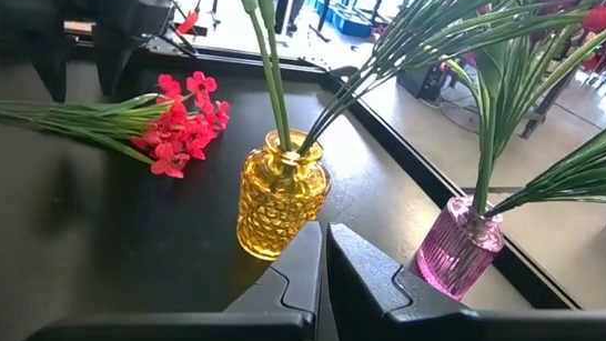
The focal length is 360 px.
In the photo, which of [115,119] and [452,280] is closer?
[452,280]

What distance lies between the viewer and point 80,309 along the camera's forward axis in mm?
229

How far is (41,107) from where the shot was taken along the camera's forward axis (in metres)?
0.40

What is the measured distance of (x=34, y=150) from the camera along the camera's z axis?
341mm

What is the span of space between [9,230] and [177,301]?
139 millimetres

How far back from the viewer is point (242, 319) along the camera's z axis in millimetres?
35

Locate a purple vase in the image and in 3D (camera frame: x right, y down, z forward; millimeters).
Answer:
[456, 247], at (130, 65, 307)

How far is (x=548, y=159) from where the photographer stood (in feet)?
9.88

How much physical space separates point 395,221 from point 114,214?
0.918ft

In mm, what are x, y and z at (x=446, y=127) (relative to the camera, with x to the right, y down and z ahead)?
(1203, -363, 3053)

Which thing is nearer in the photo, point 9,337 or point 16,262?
point 9,337

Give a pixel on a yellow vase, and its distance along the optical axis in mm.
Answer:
(281, 199), 268 mm

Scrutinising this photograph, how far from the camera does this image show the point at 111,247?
0.28 m

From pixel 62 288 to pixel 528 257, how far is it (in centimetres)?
43.0

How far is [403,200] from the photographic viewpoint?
438 mm

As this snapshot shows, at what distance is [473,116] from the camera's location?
338.9 centimetres

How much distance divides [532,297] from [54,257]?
422mm

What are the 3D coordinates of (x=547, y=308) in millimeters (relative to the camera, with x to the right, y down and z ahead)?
(234, 132, 344)

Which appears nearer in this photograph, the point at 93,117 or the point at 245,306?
the point at 245,306
